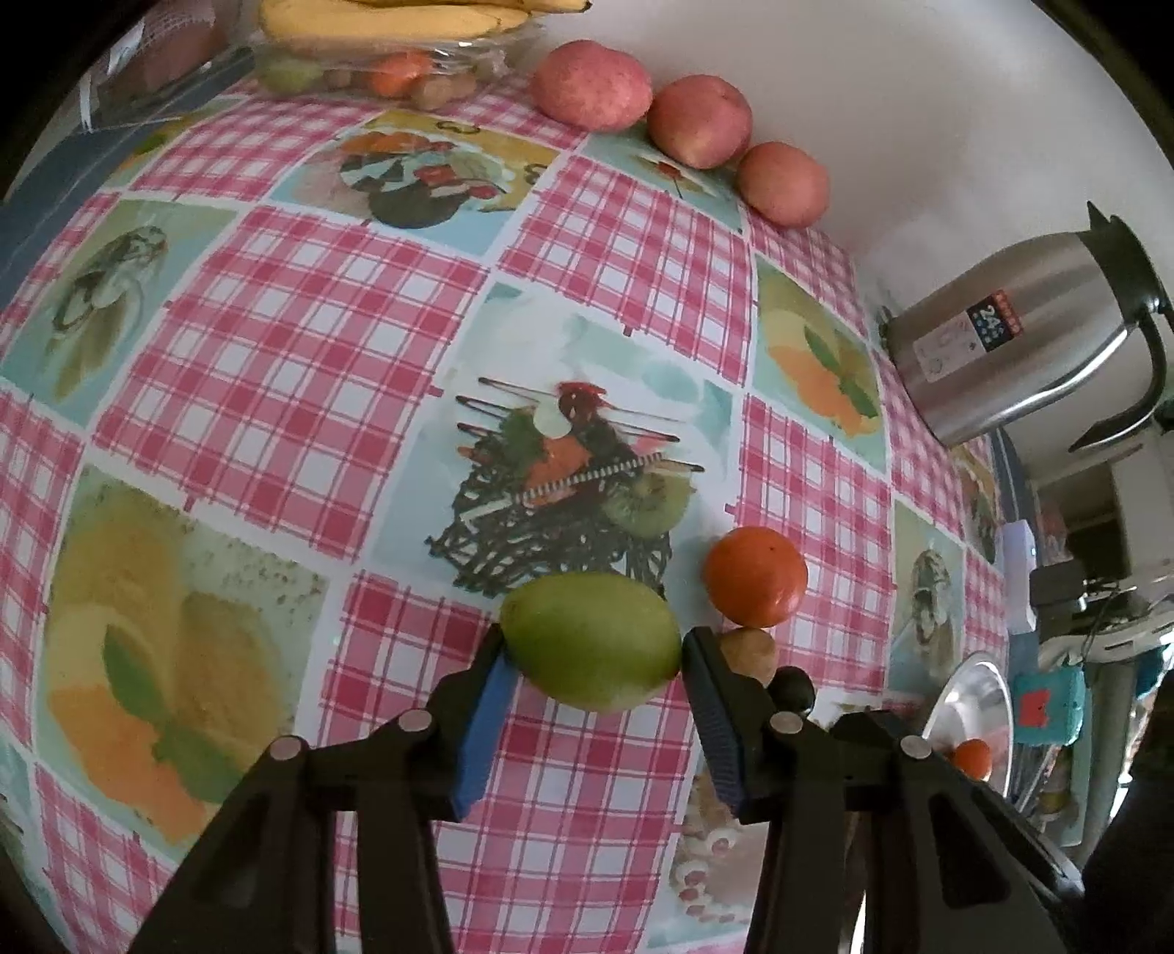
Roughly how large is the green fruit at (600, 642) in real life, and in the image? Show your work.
Physical span ~ 4.4 cm
Opposite edges: (506, 642), (680, 642)
Span in pixels = 680 - 506 = 174 px
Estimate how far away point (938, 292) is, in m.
0.252
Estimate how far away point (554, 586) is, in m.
0.112
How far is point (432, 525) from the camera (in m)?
0.129
